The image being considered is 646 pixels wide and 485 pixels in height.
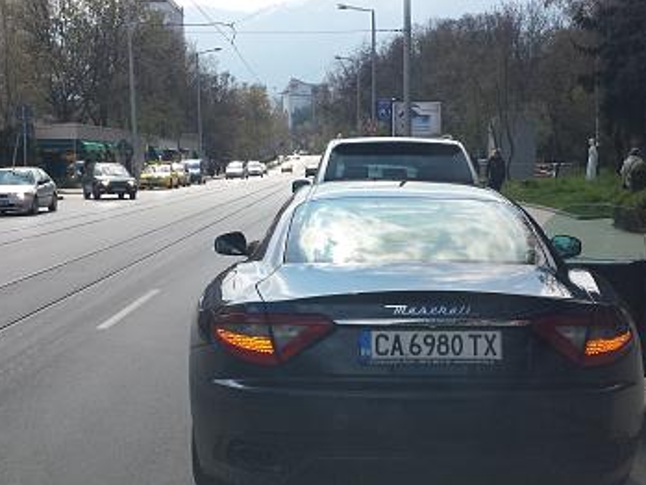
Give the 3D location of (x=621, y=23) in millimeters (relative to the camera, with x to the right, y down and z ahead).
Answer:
(10909, -8023, 41477)

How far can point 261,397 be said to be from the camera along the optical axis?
4.45 m

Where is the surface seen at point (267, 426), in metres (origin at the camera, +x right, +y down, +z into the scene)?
(-0.22, 0.72, 4.43)

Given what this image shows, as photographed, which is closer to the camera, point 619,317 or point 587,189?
point 619,317

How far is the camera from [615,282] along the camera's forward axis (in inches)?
265

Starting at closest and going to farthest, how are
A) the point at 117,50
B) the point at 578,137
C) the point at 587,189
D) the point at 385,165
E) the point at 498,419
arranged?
the point at 498,419 < the point at 385,165 < the point at 587,189 < the point at 578,137 < the point at 117,50

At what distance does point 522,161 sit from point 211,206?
20449mm

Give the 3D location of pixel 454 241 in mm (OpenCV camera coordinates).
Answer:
(632, -4, 5439)

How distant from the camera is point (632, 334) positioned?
4725 millimetres

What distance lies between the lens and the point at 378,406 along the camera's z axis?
434 cm

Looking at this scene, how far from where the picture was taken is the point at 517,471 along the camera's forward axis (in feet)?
14.5

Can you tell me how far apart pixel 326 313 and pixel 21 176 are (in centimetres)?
3237

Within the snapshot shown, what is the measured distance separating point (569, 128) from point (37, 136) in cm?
3092

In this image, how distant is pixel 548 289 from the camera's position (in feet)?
15.3

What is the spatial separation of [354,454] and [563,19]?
5781 cm

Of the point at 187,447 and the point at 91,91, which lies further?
the point at 91,91

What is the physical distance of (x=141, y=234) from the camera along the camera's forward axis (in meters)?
23.8

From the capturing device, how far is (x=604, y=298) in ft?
15.7

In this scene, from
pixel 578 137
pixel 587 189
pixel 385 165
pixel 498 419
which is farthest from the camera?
pixel 578 137

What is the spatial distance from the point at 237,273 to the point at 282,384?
3.23 feet

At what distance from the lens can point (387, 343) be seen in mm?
4412

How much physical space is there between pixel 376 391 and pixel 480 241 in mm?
1367

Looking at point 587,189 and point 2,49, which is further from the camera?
point 2,49
